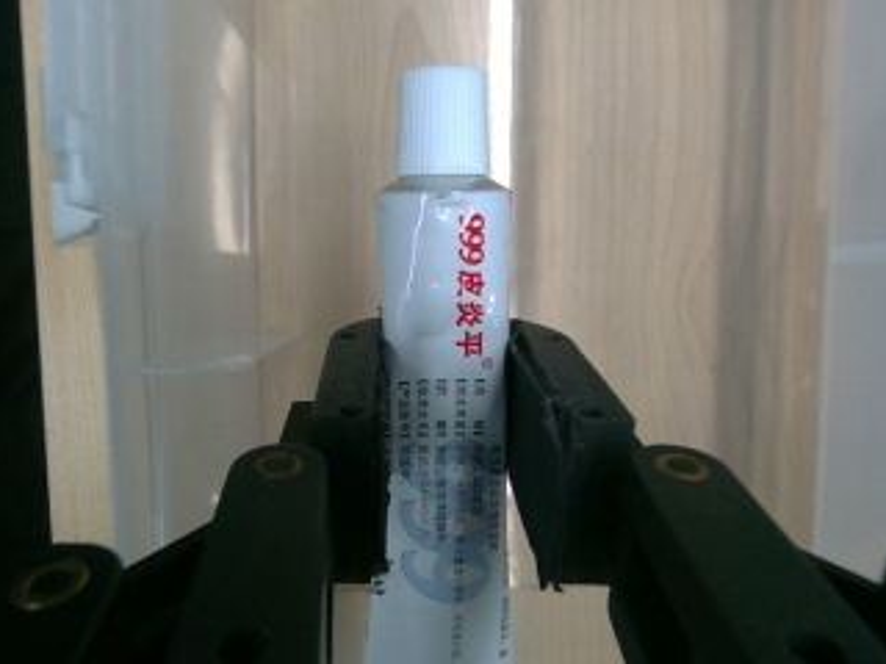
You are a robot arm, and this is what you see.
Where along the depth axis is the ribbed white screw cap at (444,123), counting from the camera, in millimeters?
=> 93mm.
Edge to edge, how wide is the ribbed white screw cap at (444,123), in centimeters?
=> 1.4cm.
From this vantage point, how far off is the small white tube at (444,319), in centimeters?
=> 9.3cm.
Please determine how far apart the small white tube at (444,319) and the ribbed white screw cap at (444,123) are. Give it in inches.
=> 1.2in.
